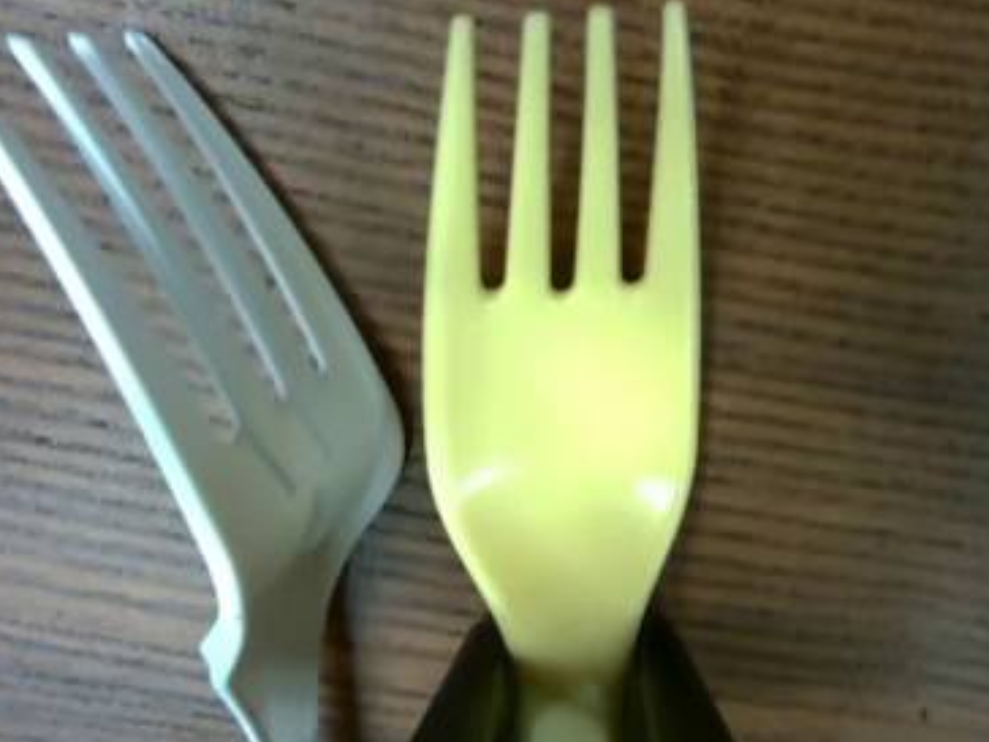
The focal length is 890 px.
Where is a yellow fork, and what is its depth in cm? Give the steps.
Location: (558, 365)
Endpoints: (425, 418), (696, 418)
Apparent size = 696 − 425 = 271 px
Real size ≈ 2.5 cm
Distance from the camera = focal length × real size ÷ apparent size = 890 × 2.5 ÷ 271 = 8.2 cm
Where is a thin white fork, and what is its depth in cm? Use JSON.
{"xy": [281, 485], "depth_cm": 8.3}
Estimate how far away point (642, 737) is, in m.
0.070
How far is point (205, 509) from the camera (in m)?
0.081
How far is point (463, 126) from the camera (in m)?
0.077
